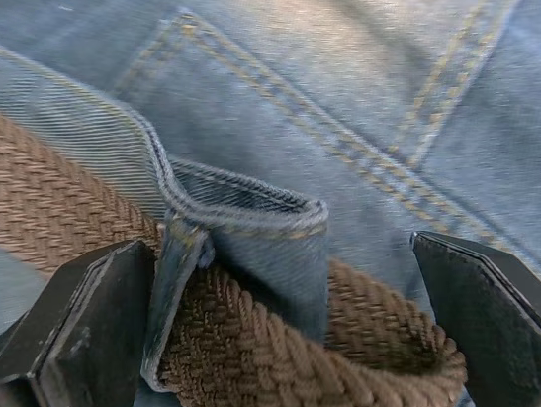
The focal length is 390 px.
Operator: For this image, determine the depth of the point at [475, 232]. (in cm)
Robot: 12.2
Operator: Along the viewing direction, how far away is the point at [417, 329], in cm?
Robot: 8.7
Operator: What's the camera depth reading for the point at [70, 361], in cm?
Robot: 5.6
